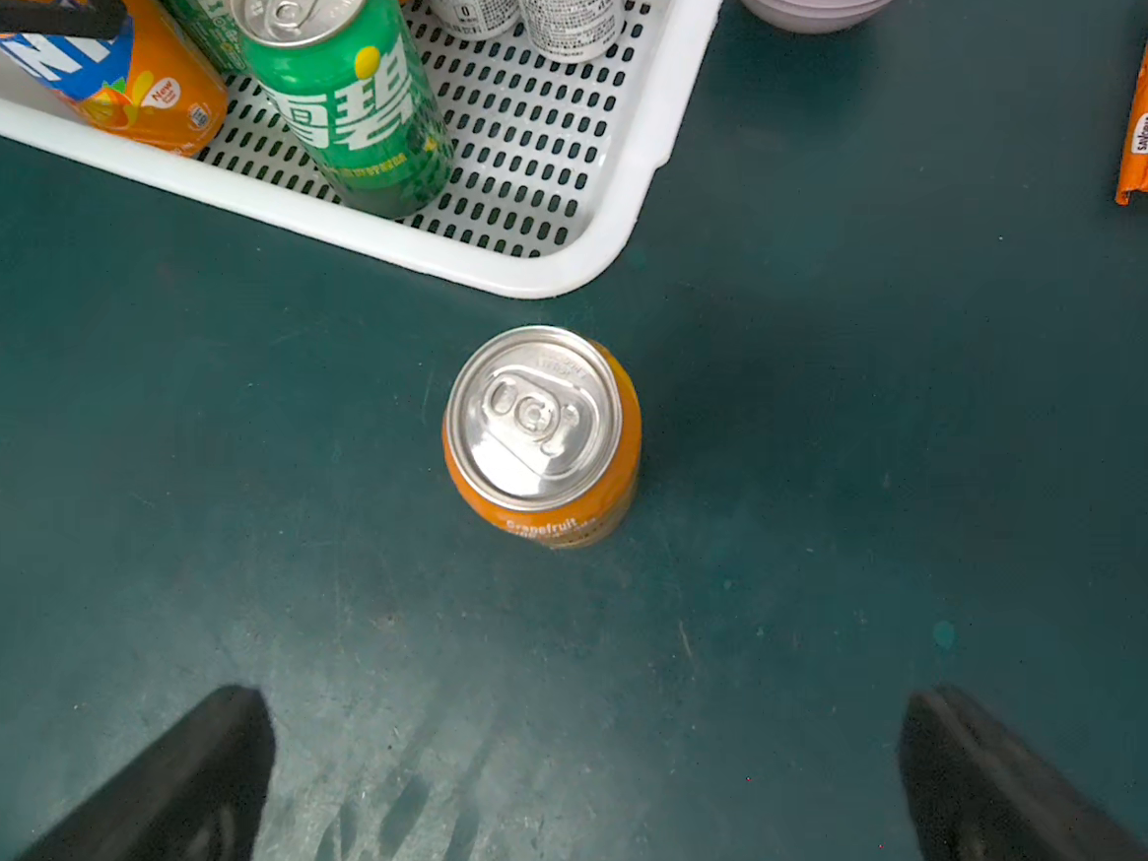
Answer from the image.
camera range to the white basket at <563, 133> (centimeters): 37.0
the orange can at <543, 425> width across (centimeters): 6.3
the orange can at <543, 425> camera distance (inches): 8.1
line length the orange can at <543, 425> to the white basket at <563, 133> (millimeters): 212
